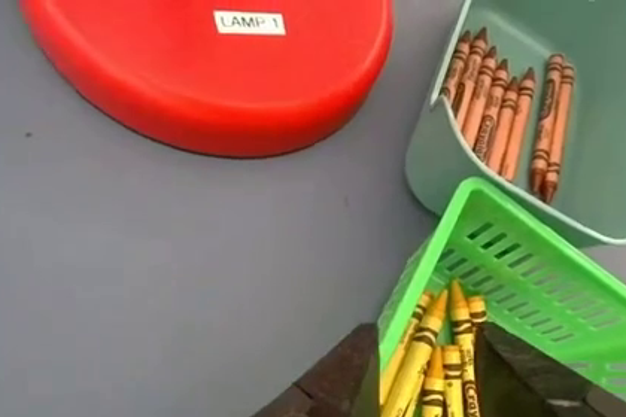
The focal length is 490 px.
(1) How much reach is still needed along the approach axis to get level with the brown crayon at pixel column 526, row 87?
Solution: 18.2cm.
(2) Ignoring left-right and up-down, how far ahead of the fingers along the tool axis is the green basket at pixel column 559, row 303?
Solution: 9.1cm.
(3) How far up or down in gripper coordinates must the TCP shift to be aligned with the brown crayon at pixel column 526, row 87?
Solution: Up: 5.6cm.
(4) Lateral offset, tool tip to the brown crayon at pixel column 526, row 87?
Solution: Right: 6.5cm.
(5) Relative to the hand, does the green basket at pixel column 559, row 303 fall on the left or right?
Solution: Right.
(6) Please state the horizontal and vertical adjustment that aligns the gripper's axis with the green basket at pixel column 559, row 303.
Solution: Right: 6.3cm and down: 2.9cm.
